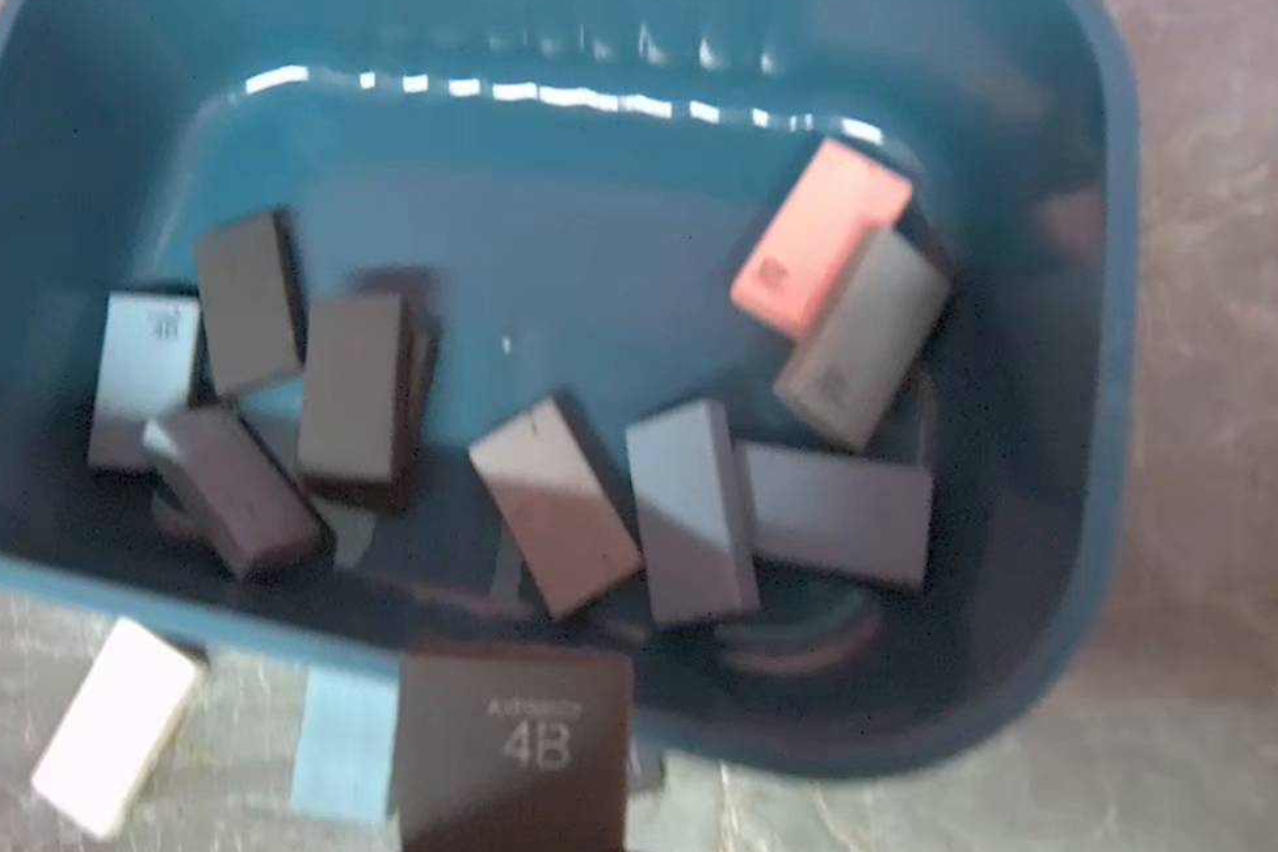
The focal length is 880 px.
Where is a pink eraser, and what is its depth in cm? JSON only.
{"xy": [844, 200], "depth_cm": 22.1}
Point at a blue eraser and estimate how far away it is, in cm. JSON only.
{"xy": [345, 731], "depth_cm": 21.3}
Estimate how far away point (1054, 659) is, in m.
0.141
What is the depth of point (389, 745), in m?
0.211
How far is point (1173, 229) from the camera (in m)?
0.218
